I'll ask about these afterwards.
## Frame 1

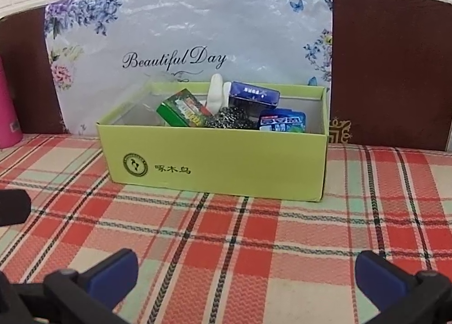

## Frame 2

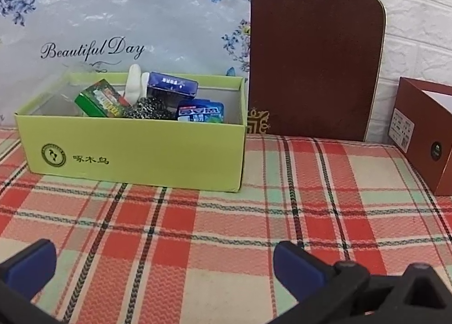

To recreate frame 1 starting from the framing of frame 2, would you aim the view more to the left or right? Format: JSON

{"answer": "left"}

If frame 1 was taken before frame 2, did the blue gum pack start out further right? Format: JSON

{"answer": "yes"}

